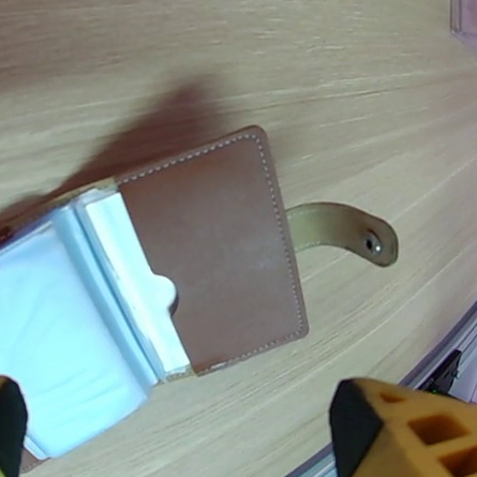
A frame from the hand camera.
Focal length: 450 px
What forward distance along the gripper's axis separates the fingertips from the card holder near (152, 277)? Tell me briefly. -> Roughly 8.0 cm ahead of the tips.
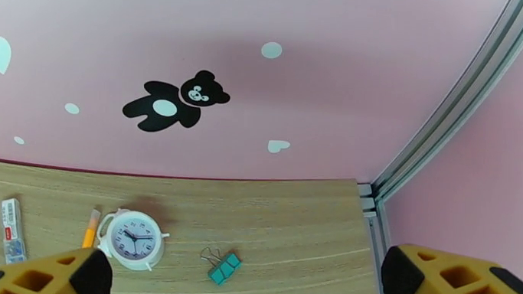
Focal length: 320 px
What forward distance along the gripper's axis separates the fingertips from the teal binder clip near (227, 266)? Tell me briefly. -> Roughly 23.3 cm ahead of the tips.
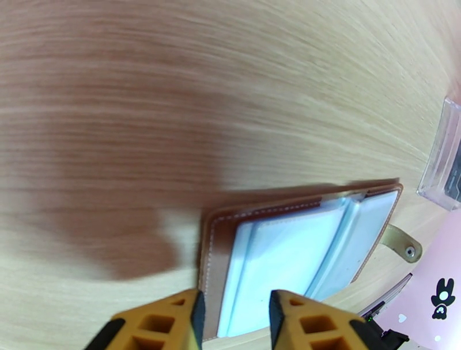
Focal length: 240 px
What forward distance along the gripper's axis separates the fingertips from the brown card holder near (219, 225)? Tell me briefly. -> Roughly 1.5 cm ahead of the tips.
